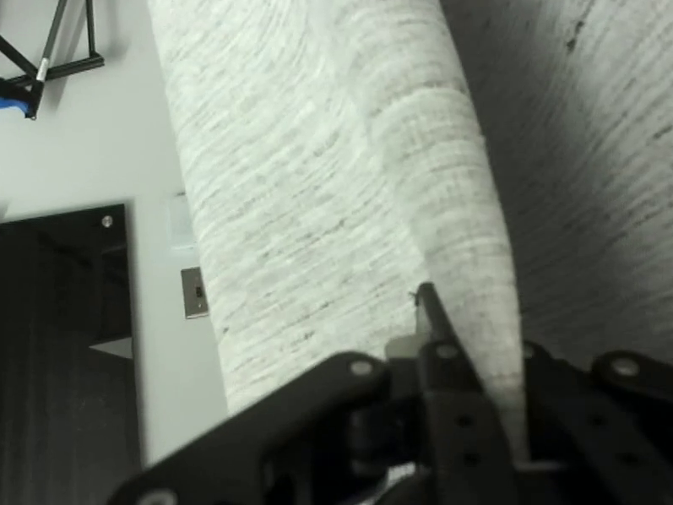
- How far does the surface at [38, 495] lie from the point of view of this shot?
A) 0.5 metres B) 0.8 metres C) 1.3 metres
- C
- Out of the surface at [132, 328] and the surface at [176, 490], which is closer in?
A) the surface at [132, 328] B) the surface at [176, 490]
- B
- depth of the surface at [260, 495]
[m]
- 0.1 metres
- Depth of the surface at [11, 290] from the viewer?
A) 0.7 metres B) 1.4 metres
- B
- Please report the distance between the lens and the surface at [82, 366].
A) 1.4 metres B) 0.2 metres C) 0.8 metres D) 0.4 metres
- A
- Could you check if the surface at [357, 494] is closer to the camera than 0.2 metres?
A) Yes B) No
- A
